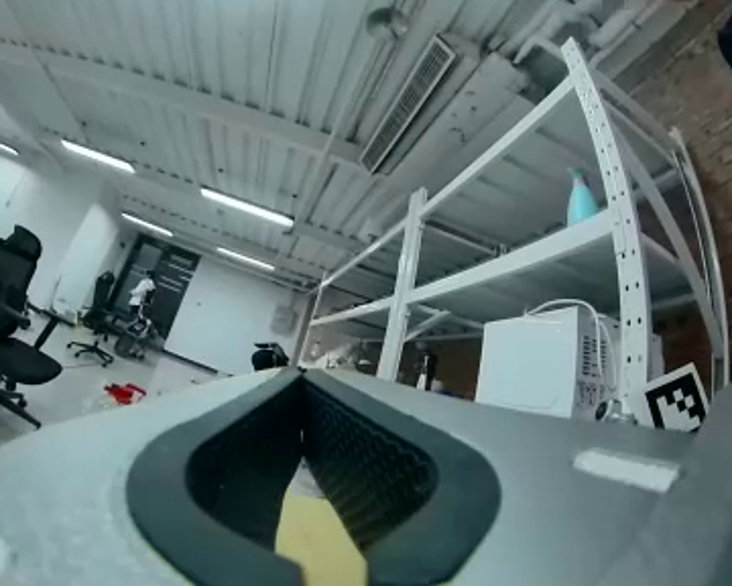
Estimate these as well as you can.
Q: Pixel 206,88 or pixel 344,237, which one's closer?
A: pixel 206,88
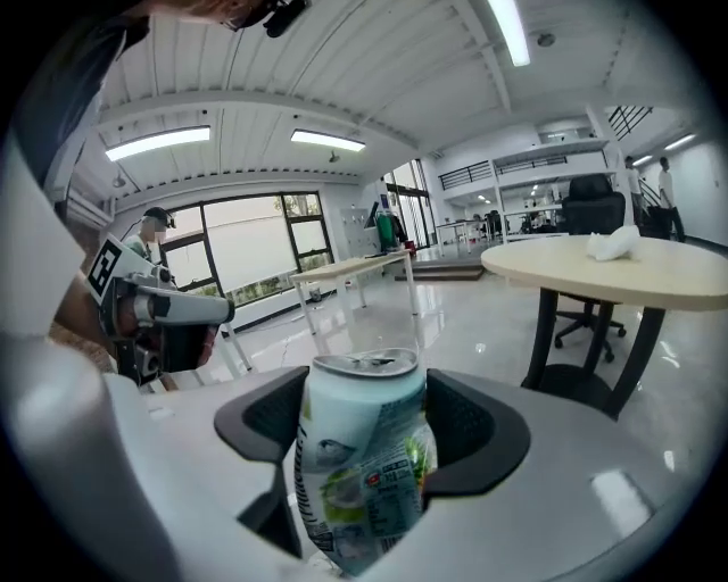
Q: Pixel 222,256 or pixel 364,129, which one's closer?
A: pixel 364,129
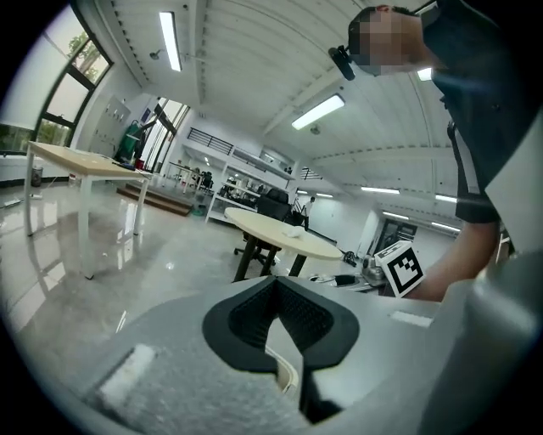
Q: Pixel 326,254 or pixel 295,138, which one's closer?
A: pixel 326,254
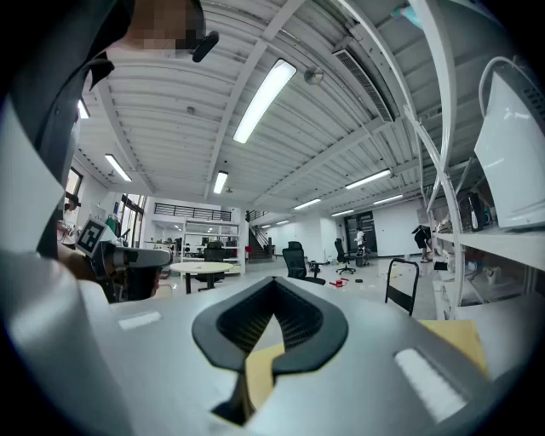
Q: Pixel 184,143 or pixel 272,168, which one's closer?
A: pixel 184,143
